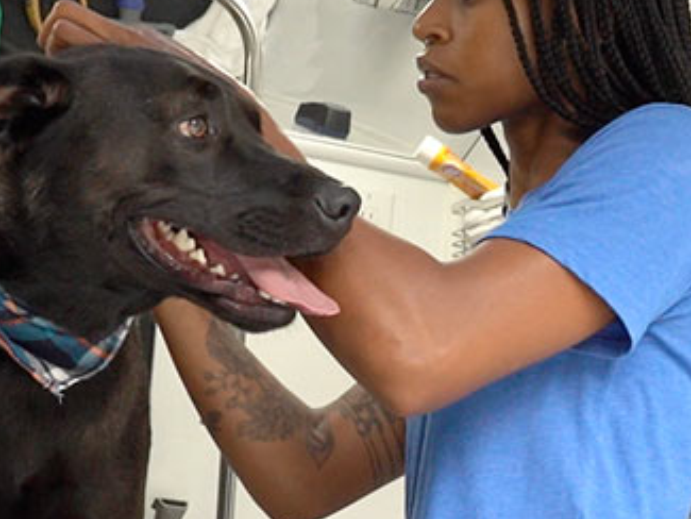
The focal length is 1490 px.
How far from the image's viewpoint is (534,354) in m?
0.96

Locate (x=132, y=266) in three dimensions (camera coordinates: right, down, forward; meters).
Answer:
(-0.19, 0.01, 1.31)

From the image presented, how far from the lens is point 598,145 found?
41.7 inches

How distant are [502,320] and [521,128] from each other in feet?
1.14

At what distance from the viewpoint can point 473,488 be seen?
3.33 feet

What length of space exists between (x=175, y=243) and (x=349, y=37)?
1.84 m

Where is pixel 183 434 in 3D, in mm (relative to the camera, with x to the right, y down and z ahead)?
(-316, 343, 2896)

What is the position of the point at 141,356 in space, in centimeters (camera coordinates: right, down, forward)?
(-23, 11, 170)

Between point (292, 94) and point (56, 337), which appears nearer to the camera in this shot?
point (56, 337)

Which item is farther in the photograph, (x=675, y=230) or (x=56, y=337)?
(x=56, y=337)

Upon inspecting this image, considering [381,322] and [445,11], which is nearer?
[381,322]

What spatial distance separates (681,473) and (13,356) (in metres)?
0.72

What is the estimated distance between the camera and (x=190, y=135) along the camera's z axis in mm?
1311

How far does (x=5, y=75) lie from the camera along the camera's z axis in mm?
1333

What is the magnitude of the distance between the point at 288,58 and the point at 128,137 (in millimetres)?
1770

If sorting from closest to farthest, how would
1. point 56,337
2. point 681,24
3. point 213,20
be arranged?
point 681,24 → point 56,337 → point 213,20

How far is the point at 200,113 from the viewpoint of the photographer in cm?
132

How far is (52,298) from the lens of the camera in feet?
4.64

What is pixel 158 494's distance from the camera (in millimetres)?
2842

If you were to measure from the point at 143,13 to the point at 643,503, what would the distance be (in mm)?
2098

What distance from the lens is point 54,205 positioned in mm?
1370

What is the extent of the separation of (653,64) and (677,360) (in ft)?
0.88

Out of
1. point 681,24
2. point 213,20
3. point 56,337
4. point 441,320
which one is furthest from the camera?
point 213,20
